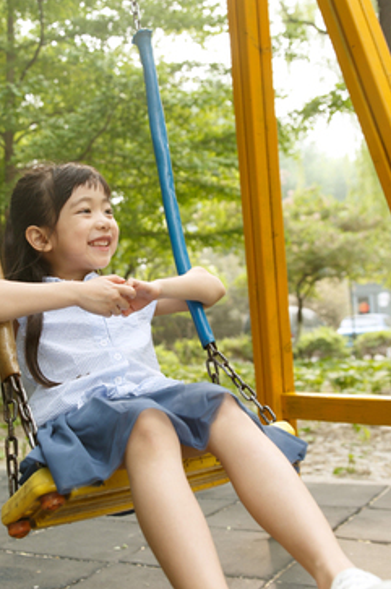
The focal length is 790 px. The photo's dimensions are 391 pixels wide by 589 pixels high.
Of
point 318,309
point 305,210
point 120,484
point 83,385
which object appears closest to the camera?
point 120,484

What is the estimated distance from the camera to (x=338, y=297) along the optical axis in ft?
97.7

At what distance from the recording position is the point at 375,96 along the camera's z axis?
1.94m

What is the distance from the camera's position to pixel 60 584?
2691mm

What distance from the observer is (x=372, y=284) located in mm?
53687

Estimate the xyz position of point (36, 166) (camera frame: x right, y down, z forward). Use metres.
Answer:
(-0.46, -0.37, 2.23)

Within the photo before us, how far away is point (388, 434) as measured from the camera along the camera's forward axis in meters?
5.89

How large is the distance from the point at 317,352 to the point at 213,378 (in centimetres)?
1447

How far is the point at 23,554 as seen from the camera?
3.11 meters

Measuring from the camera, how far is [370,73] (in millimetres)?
1938

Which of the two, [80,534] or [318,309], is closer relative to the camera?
[80,534]

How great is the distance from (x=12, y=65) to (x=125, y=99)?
1.59 meters

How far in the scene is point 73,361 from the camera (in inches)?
79.4

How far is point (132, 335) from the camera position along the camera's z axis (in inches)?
84.5

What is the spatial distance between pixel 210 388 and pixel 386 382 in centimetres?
580

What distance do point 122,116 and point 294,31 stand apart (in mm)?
3020

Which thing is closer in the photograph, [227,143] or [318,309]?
[227,143]

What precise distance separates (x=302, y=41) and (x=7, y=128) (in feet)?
13.1

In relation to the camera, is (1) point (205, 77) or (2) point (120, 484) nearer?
(2) point (120, 484)

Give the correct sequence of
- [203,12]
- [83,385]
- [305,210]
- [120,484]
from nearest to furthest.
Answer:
[120,484] < [83,385] < [203,12] < [305,210]

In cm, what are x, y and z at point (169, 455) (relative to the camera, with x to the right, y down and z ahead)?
(-5, 32, 157)

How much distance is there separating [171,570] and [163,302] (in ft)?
3.23

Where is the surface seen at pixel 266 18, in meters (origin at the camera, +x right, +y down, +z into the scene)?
(0.24, -0.93, 2.69)
